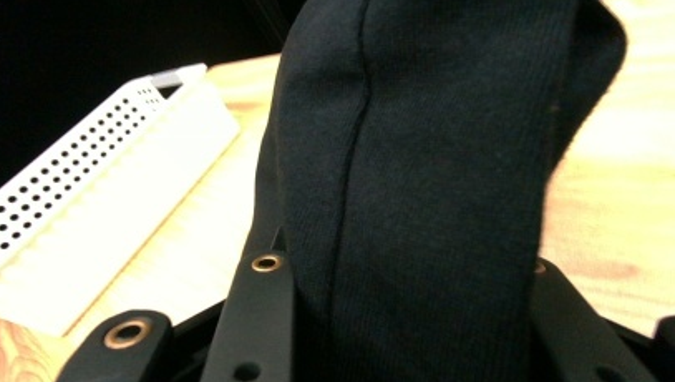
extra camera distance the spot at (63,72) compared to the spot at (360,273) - 940 mm
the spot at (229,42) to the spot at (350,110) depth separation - 1323 mm
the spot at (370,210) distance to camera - 68 mm
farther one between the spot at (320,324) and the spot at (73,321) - the spot at (73,321)
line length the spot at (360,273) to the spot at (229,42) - 1513 mm
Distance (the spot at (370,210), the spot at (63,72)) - 1266 mm
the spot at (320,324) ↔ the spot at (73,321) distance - 341 mm
